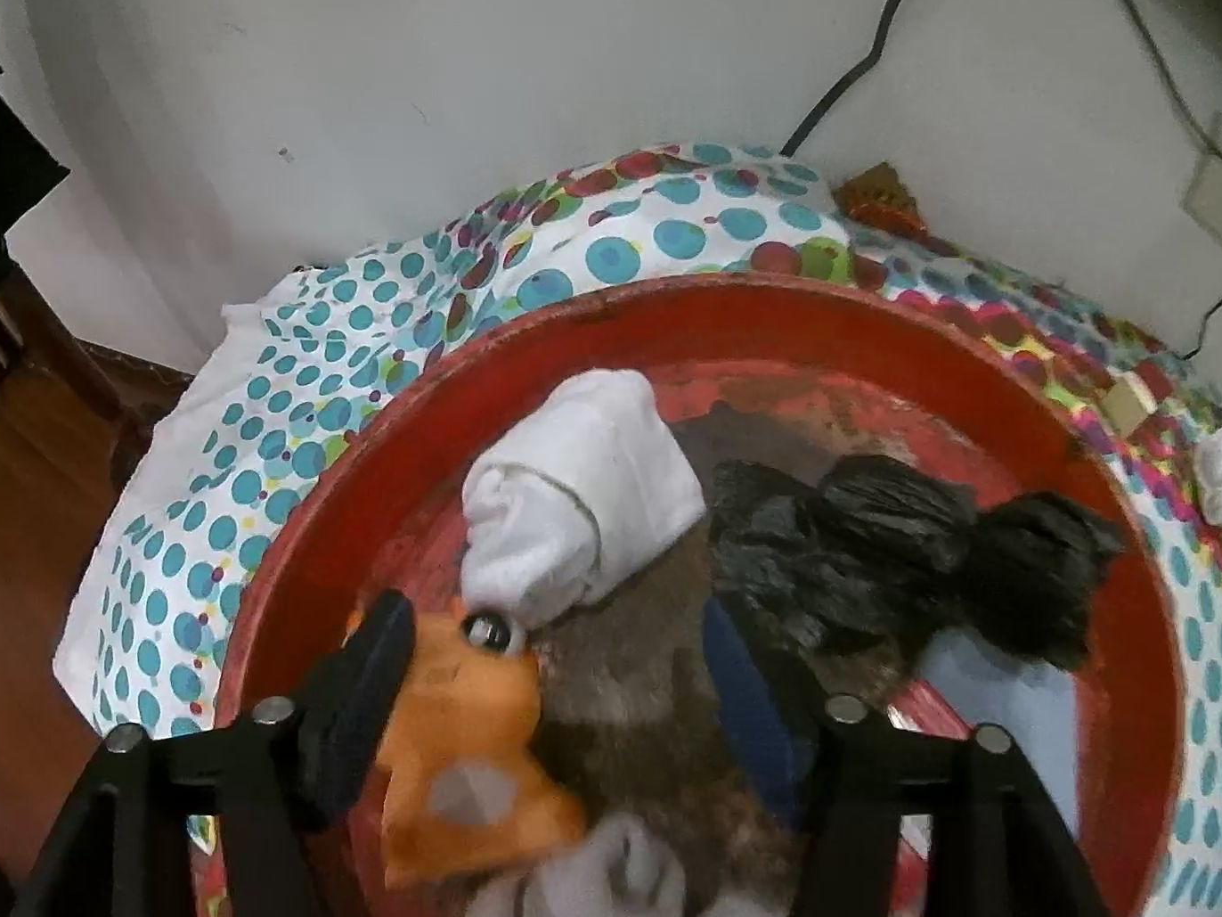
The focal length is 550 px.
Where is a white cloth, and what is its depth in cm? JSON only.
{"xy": [587, 492], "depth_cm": 13.6}
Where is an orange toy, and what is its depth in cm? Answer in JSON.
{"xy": [468, 802], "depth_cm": 10.5}
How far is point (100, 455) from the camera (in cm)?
104.1
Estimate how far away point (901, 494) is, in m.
0.139
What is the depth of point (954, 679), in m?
0.124
